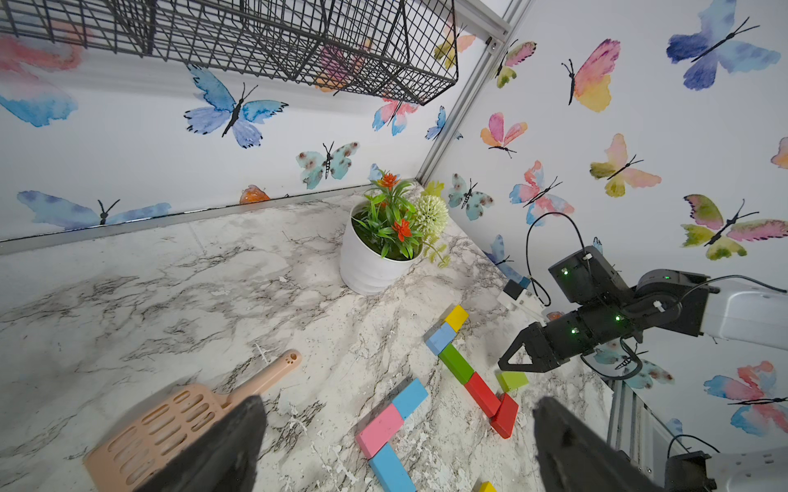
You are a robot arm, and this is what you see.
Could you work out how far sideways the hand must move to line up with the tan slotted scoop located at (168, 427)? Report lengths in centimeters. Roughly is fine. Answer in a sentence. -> In the left-right direction, the tan slotted scoop located at (168, 427) is displaced from the claw by 22cm to the left.
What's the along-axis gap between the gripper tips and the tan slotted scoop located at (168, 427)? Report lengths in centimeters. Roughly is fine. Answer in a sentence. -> In the pointing direction, the distance still to close between the jaws and the tan slotted scoop located at (168, 427) is 10cm.
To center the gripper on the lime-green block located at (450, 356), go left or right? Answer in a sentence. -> Horizontally, the lime-green block located at (450, 356) is offset from the gripper to the right.
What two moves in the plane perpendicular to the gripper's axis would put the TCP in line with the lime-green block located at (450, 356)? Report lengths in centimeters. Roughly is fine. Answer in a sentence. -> Aligning the claw with the lime-green block located at (450, 356) in gripper coordinates takes 9cm to the right and 28cm down.
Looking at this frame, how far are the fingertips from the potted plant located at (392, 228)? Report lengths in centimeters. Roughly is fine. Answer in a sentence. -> Measured from the fingertips, the potted plant located at (392, 228) is 30cm away.
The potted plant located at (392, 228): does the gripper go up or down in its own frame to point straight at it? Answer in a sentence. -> To aim directly at the potted plant located at (392, 228), the end effector must shift, in its own frame, down.
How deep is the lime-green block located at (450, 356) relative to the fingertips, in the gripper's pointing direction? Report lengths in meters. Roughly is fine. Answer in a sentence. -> For the fingertips to be even with the lime-green block located at (450, 356), the arm must advance 0.28m.
